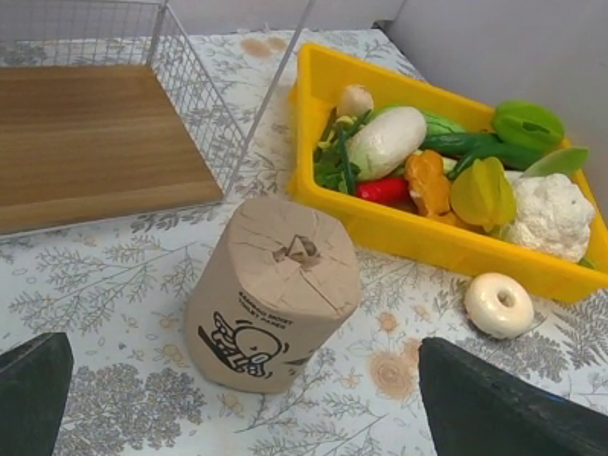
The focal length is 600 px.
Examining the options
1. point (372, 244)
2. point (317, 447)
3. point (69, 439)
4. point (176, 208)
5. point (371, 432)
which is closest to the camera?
point (69, 439)

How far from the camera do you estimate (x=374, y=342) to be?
1.756ft

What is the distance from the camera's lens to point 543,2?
2.611 ft

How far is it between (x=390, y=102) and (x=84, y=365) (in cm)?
48.6

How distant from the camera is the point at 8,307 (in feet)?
1.357

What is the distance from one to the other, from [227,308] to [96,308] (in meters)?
0.117

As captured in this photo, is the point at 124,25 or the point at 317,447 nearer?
the point at 317,447

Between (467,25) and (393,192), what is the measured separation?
374 mm

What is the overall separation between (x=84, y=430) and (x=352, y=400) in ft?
0.705

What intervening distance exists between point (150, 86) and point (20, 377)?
1.785 ft

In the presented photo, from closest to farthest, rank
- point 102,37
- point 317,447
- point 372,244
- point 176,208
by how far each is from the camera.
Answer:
point 317,447
point 176,208
point 372,244
point 102,37

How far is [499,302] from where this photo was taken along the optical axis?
0.593 m

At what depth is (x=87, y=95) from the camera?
1.870ft

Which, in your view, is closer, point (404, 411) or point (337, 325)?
point (337, 325)

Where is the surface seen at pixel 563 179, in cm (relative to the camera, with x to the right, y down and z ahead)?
(27.4, -5.1, 66.7)

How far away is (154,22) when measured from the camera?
68.9 centimetres

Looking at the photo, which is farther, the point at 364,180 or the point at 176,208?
the point at 364,180

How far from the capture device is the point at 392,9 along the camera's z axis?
0.955 m

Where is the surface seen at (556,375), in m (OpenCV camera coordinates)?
(0.250, 0.147, 0.606)

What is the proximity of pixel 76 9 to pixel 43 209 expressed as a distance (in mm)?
265

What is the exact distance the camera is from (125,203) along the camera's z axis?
0.504 m

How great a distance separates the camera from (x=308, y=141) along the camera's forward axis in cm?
58.3

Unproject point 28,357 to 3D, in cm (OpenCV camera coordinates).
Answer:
(-5.7, 2.7, 11.8)
